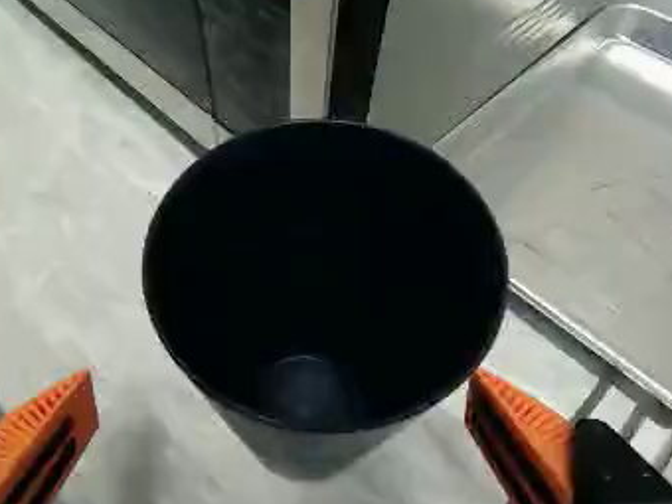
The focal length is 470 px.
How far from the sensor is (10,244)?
0.290 meters

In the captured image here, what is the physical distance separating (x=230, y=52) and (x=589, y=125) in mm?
294

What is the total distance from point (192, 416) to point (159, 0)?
22.3 cm

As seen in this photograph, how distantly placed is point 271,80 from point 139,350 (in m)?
0.170

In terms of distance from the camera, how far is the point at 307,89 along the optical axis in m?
0.197

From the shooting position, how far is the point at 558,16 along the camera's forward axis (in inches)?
13.93

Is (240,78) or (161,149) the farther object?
(161,149)

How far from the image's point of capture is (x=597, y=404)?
0.277 meters

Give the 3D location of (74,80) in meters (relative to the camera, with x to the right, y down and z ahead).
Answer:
(-0.224, -0.147, 0.379)

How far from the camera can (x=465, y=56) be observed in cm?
27.1

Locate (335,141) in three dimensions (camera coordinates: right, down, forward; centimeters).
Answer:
(-0.1, -3.3, 14.2)

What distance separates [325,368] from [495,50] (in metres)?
0.217

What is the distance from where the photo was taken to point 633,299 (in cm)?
30.6

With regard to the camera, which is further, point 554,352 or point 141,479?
point 554,352

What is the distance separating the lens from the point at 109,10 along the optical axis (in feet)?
0.960

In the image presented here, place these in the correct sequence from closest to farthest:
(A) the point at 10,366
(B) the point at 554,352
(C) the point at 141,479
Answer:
1. (C) the point at 141,479
2. (A) the point at 10,366
3. (B) the point at 554,352

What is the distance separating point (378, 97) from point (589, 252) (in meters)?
0.188

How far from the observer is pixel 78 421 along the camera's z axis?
6.06 inches

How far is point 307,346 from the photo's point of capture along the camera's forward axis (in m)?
0.242

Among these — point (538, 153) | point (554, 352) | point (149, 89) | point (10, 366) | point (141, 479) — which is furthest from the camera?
point (538, 153)

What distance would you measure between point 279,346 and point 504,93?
25.8 centimetres

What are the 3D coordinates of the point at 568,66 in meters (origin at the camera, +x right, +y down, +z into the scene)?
(0.184, -0.149, 0.409)

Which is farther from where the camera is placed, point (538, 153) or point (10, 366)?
point (538, 153)
